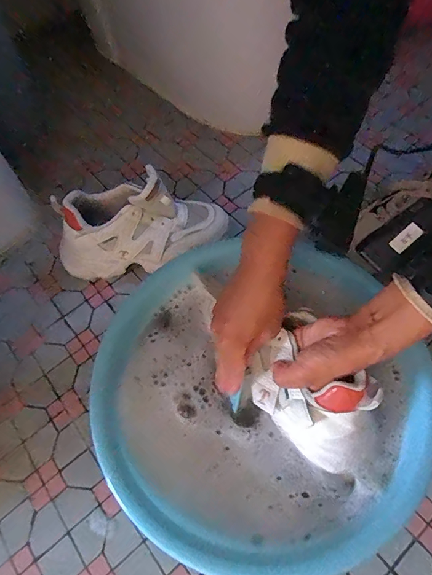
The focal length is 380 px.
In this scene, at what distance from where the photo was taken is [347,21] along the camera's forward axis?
0.964 ft

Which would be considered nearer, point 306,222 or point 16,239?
point 306,222

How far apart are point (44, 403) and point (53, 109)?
44.7 cm

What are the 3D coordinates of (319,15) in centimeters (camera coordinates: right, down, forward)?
(8.1, -21.3, 29.6)

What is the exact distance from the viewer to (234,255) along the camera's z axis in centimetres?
47.2

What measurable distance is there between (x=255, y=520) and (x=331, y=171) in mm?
327

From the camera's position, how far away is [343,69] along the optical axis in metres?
0.312

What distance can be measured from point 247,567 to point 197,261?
311 mm

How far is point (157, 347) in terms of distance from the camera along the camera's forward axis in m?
0.443

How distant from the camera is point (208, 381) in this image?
0.418 meters

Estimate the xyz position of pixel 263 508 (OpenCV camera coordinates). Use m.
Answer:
(0.044, 0.208, 0.356)

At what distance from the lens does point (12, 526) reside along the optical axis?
43.0cm

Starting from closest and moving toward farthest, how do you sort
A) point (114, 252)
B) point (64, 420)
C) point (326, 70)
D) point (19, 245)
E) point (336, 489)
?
point (326, 70)
point (336, 489)
point (64, 420)
point (114, 252)
point (19, 245)

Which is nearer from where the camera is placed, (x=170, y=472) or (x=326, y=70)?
(x=326, y=70)

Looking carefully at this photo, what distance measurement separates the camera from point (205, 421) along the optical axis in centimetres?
39.6

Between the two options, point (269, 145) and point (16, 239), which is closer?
point (269, 145)

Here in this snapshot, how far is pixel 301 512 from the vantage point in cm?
35.1

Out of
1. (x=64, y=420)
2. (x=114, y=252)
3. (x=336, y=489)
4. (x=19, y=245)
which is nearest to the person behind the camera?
(x=336, y=489)

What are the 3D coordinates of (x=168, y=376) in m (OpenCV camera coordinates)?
(-0.052, 0.098, 0.418)

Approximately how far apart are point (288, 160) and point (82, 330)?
382 mm

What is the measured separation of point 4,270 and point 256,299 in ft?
1.528

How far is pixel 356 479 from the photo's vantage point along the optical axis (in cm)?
35.6

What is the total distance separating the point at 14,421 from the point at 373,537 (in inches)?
16.94
